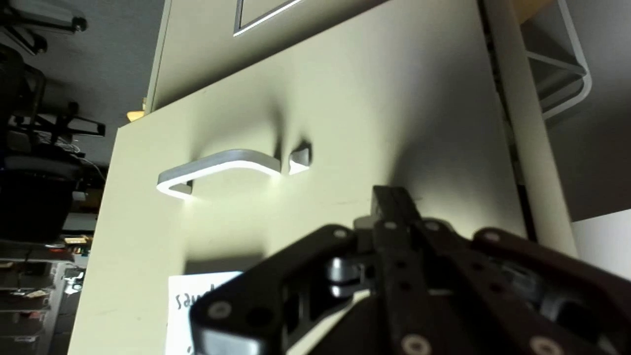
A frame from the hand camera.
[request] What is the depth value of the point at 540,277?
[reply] 10.5 centimeters.
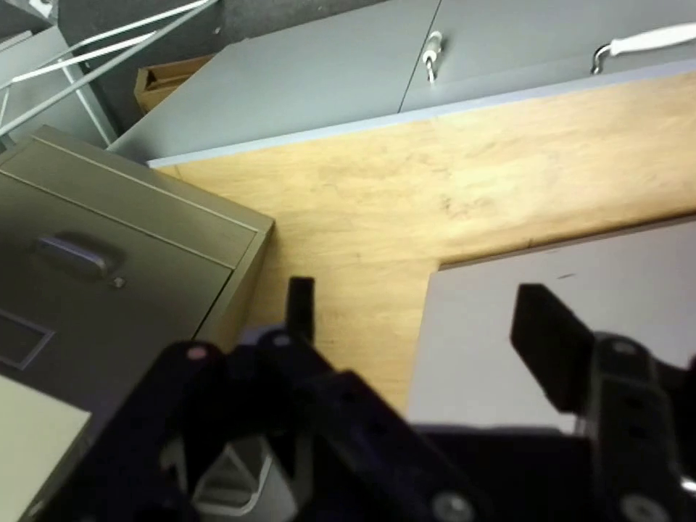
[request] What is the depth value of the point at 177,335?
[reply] 46.1 centimeters.
